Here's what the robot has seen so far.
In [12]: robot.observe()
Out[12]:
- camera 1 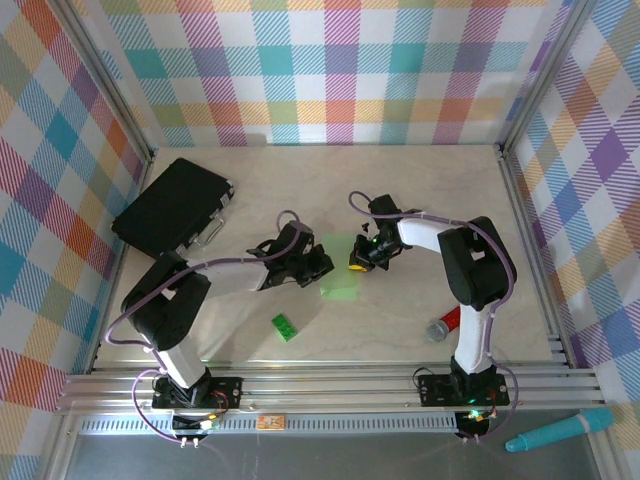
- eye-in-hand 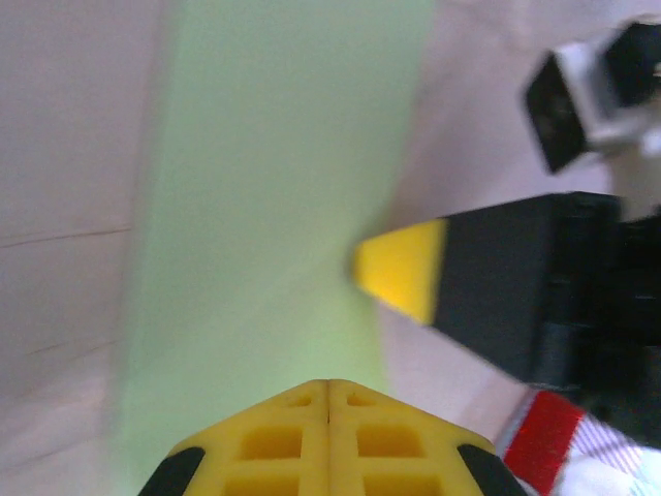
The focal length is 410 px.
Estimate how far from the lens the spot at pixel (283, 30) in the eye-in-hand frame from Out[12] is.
0.114 m
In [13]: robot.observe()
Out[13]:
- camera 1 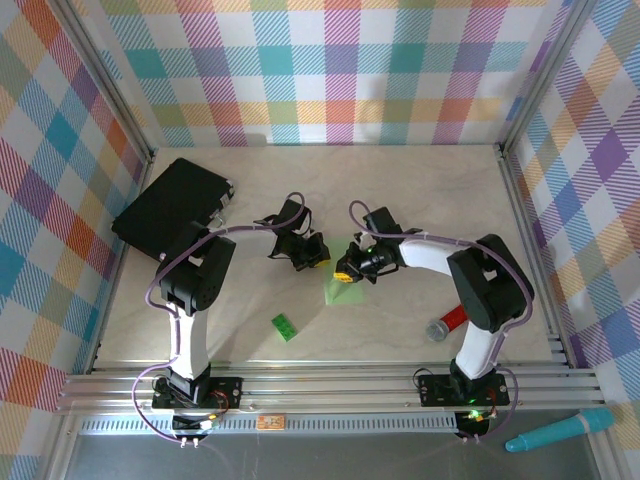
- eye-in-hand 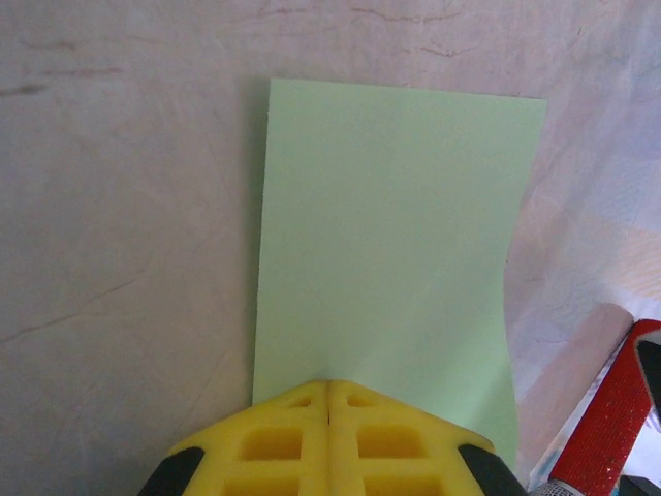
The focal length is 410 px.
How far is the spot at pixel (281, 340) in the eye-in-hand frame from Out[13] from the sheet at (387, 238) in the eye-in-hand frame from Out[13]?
0.031 m
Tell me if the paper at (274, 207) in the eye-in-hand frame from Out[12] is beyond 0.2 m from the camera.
no
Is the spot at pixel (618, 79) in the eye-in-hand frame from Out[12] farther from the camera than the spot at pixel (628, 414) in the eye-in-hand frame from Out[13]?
no
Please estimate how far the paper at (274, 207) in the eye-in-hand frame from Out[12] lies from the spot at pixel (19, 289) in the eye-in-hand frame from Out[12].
0.067 m
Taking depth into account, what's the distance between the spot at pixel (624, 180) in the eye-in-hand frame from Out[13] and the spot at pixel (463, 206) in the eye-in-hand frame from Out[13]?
0.149 m
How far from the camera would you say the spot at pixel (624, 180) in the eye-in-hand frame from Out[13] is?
0.199 m
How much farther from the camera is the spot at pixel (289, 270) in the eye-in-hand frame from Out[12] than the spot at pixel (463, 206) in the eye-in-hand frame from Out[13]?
0.031 m
